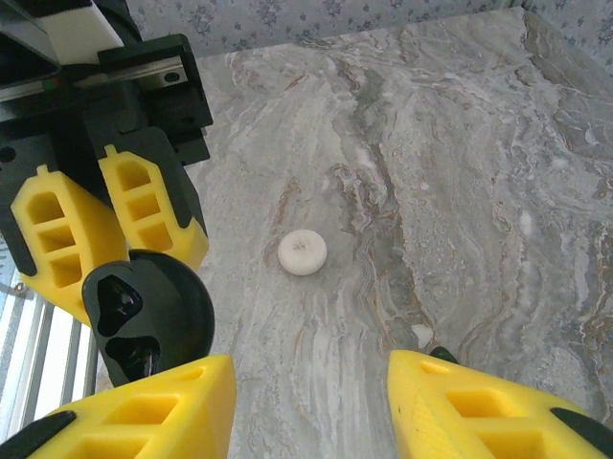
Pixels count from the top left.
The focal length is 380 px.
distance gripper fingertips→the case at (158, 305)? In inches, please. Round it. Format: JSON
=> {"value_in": 2}
